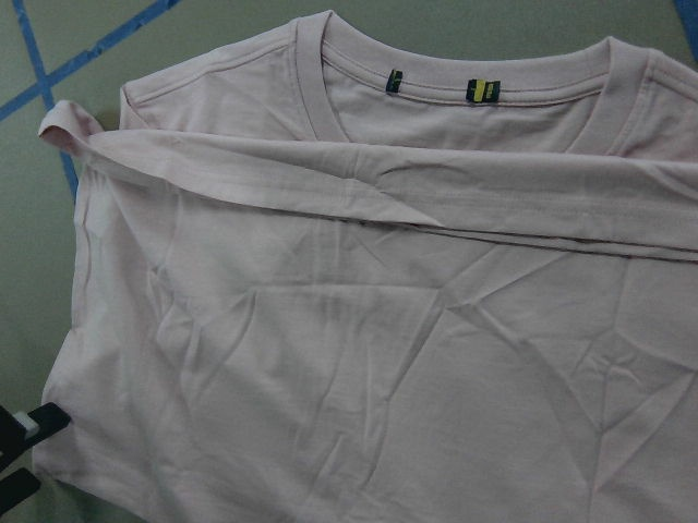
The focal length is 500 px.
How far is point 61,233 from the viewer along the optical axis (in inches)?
15.03

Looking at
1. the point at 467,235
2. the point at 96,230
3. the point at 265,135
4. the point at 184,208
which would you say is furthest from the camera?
the point at 96,230

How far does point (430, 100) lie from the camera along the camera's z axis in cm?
28.3

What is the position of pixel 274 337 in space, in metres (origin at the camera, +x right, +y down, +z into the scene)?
(-0.048, 0.049, 0.318)

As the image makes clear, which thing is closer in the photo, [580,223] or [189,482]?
[580,223]

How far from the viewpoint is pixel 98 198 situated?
0.368 meters

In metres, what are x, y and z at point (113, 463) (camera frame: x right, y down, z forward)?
(-0.173, 0.150, 0.369)

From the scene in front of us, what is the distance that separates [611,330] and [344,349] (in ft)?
0.477

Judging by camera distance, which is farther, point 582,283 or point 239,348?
point 239,348

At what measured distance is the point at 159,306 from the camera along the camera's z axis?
354 mm

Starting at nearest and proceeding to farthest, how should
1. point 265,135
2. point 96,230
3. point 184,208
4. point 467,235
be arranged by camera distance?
point 467,235
point 265,135
point 184,208
point 96,230

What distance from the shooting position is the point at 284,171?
31.3cm

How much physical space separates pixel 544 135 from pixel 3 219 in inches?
15.90

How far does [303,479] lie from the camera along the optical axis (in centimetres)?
31.9

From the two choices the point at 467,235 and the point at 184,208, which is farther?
the point at 184,208

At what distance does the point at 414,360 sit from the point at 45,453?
0.982 ft

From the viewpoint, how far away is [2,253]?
0.404 metres

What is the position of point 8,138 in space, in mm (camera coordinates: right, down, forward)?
(-269, -95, 395)

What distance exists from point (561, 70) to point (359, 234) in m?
0.138

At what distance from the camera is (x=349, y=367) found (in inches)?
11.90

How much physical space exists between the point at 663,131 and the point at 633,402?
136 mm

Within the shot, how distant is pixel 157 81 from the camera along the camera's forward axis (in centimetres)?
34.4

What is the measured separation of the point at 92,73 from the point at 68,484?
0.313 metres
